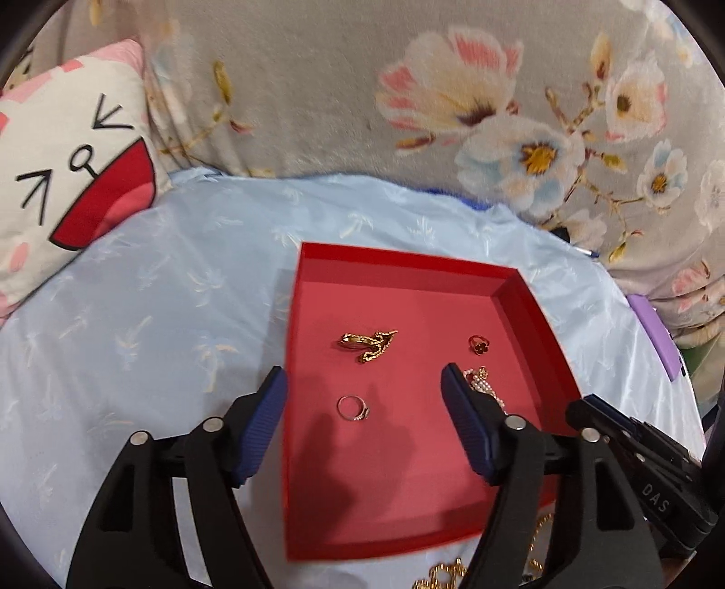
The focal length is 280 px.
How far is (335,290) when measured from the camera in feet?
0.905

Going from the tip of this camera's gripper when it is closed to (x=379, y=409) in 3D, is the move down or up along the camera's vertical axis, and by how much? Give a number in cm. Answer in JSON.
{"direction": "down", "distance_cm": 5.3}

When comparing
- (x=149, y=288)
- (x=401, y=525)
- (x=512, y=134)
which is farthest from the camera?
(x=512, y=134)

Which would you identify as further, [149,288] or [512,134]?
[512,134]

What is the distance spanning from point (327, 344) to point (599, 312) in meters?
0.425

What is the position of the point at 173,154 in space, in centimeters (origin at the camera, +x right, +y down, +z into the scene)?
(-32.9, -24.3, 35.9)

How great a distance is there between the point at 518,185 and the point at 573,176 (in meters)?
0.112

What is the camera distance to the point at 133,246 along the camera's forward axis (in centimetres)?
25.0

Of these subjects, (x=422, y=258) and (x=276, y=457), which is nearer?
(x=276, y=457)

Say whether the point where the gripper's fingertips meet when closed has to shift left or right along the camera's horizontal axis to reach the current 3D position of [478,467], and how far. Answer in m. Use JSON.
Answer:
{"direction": "right", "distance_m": 0.035}

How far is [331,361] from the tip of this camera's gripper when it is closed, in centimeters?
9.6

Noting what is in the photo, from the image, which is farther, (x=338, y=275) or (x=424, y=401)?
(x=338, y=275)

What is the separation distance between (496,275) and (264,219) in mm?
281

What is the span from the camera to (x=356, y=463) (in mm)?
168

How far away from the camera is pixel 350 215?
0.341 m

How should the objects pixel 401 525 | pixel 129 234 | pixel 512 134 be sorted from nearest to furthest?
pixel 401 525
pixel 129 234
pixel 512 134

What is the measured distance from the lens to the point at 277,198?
1.129ft

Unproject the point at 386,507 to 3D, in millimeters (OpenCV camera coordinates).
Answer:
(16, 144, 148)

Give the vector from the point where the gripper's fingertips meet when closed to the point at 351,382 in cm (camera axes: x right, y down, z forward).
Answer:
(-0.9, 3.4, 8.2)

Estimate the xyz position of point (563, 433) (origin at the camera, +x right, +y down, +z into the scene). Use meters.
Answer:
(0.189, 0.131, 0.187)

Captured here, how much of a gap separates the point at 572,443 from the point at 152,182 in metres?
0.483

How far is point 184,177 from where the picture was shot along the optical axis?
36.0cm

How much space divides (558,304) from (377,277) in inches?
10.78

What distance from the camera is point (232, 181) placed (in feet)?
1.206

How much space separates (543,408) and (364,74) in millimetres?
435

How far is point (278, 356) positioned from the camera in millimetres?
216

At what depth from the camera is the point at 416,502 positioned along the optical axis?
15.2 centimetres
